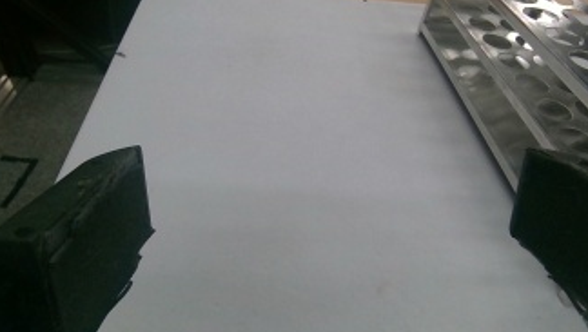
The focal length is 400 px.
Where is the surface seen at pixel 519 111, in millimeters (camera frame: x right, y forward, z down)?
(122, 212, -29)

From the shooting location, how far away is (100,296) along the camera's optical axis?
7.1cm

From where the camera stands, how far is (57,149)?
1092mm

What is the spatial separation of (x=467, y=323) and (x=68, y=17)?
4.775 feet

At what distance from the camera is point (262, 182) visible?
20.9 cm

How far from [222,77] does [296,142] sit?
0.079 m

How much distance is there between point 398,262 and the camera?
186mm

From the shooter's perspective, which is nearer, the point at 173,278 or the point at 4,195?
the point at 173,278

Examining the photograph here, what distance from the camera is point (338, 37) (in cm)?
32.5

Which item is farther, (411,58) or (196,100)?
(411,58)

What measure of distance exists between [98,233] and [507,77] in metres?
0.228

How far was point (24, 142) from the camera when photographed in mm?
1095

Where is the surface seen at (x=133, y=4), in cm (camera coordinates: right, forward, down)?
(-54.5, 131.0, -54.9)

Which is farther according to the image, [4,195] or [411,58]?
[4,195]

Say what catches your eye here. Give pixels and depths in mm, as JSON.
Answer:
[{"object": "metal rack", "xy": [558, 55], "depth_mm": 189}]

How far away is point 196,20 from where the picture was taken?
31.9cm

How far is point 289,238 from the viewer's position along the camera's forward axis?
0.187m

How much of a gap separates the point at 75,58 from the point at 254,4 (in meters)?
1.244
